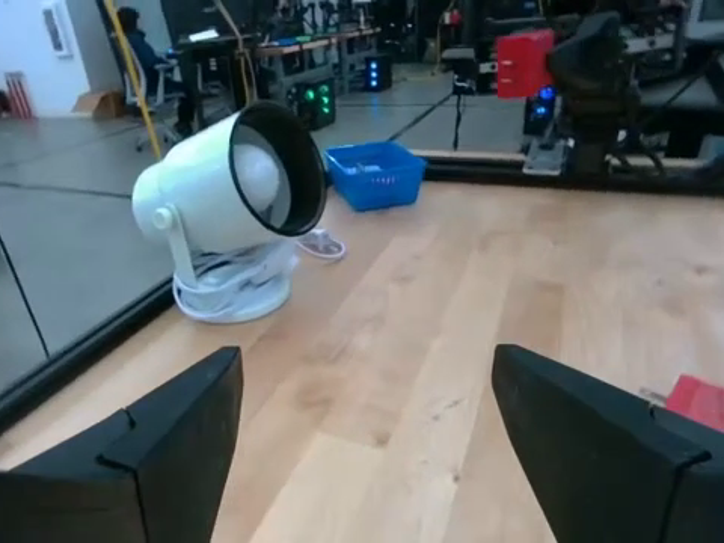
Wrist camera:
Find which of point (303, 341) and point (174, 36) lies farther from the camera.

Point (174, 36)

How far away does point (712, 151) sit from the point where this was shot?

87.1 cm

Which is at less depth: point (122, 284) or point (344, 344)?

Point (344, 344)

